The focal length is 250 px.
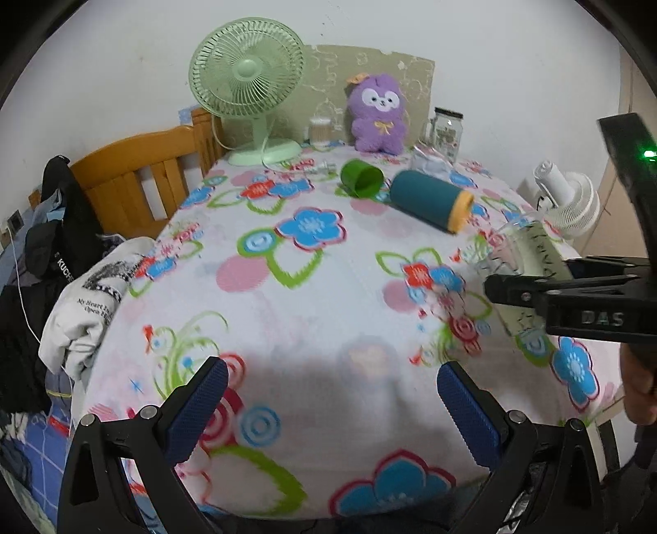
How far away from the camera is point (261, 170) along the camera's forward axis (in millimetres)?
446

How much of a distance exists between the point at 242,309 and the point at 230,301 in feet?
0.054

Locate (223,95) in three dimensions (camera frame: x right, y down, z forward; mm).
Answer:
(-191, -340, 321)

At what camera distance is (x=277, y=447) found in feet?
0.436

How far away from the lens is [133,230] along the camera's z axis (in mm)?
658

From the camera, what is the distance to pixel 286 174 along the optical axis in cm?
42.5

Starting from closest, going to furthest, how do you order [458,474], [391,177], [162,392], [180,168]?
[458,474] → [162,392] → [391,177] → [180,168]

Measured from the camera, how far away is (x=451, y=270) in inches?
9.83

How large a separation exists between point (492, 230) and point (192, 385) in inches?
15.64

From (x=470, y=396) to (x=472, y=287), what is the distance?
7.31 inches

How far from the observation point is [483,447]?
0.201ft

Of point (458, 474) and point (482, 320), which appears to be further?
point (482, 320)

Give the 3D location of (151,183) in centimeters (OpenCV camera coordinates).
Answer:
(-54.9, -31.6, 58.1)

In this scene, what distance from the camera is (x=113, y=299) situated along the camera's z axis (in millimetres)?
315

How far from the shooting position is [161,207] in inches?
25.35

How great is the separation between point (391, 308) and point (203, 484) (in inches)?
7.88

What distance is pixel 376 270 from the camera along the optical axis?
0.246 meters

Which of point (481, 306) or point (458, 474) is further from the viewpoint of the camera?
point (481, 306)

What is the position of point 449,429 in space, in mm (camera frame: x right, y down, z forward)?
(81, 97, 138)

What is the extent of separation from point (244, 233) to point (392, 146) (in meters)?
0.433

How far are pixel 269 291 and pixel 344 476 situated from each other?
6.49 inches

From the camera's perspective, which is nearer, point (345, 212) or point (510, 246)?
point (510, 246)

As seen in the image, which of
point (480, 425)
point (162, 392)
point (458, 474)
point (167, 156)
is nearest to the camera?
point (480, 425)
